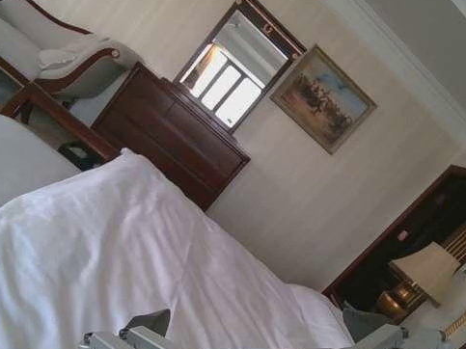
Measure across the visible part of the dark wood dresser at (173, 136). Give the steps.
Physical span ≈ 114.1 cm
Edge pixels: (115, 94), (232, 178)
Apparent span = √((232 − 115)² + (178 − 94)²) = 144 px
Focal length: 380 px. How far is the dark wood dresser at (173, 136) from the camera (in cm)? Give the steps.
Distance = focal length × physical span / apparent span = 380 × 114.1 / 144 = 301.1 cm
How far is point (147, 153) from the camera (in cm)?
313.8
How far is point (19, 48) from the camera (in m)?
2.682
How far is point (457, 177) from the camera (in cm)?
354.5
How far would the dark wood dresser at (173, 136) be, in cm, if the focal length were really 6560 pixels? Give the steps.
Distance = focal length × physical span / apparent span = 6560 × 114.1 / 144 = 5197.9 cm
